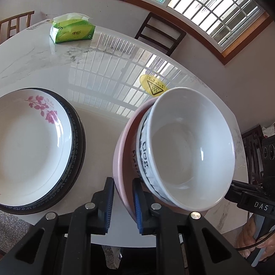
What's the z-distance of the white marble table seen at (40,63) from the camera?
20.3 cm
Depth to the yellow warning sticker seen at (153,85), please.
33.4 cm
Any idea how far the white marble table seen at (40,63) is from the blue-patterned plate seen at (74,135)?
23.1 cm
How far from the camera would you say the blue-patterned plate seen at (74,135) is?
14.9 cm
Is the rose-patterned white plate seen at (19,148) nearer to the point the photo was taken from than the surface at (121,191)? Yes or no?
no
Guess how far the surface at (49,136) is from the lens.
15.0 cm
